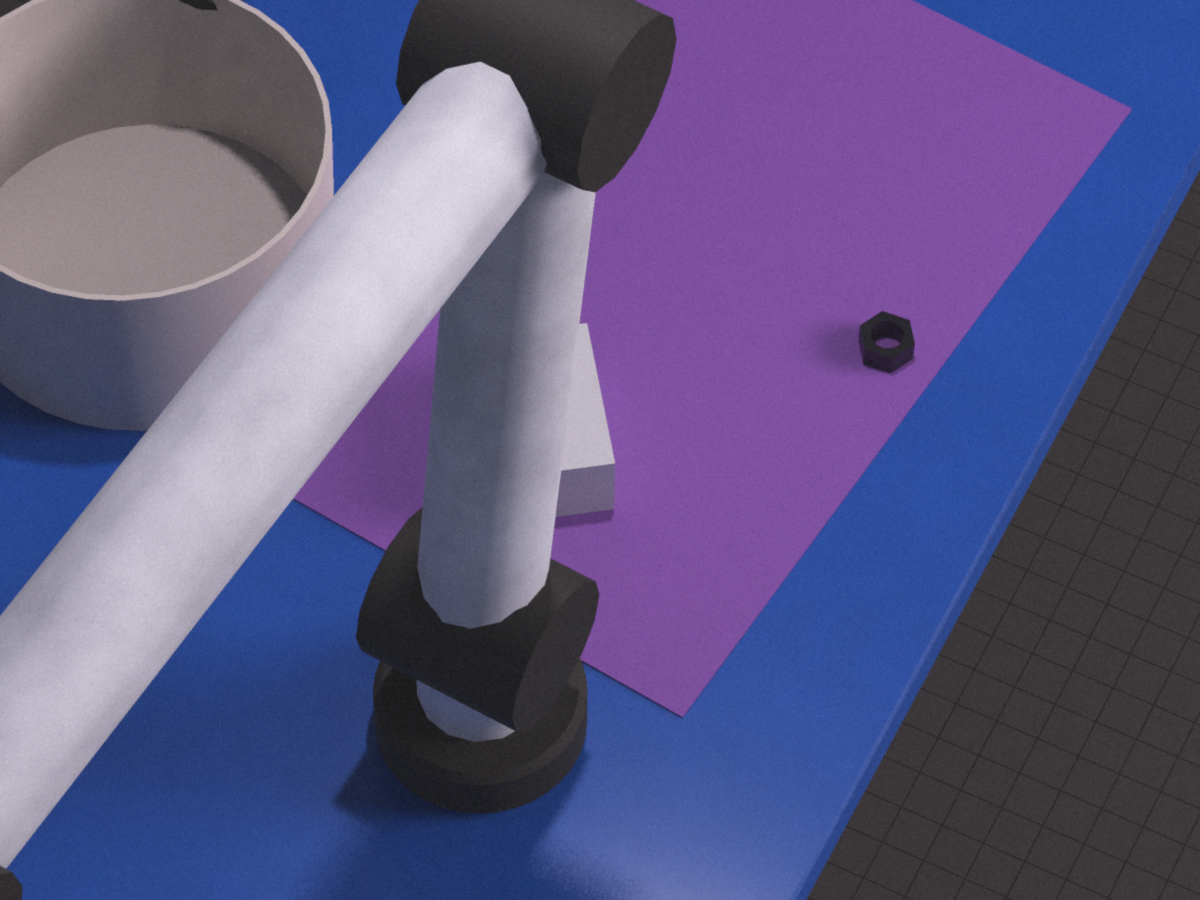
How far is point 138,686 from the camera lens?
1.581 m

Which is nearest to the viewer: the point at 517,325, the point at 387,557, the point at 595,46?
the point at 595,46

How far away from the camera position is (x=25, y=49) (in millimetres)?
2142

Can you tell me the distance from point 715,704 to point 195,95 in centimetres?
43.6

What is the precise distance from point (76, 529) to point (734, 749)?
1.692 feet

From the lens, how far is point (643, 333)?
7.067ft

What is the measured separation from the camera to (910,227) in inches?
86.34

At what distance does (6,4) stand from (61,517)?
4.833 feet

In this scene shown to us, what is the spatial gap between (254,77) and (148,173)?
0.278ft

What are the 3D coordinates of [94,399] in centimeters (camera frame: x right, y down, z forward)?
(-25.0, -2.5, 209.7)

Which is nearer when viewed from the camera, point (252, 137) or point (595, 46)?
point (595, 46)

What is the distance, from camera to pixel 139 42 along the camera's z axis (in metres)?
2.168

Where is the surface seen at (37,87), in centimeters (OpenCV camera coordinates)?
(-28.7, -18.5, 216.9)

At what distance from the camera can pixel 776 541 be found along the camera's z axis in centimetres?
208.5

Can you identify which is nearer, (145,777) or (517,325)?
(517,325)

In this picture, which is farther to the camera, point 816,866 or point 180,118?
point 180,118

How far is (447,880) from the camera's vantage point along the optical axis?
1.981 m

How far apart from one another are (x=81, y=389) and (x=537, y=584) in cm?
30.9

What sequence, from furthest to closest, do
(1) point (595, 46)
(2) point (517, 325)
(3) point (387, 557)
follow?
(3) point (387, 557) → (2) point (517, 325) → (1) point (595, 46)

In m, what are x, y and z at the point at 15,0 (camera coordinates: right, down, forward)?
(-0.481, -0.370, 3.494)

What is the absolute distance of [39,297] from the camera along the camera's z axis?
203.2 centimetres

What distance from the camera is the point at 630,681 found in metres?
2.040

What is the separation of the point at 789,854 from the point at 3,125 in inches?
22.03
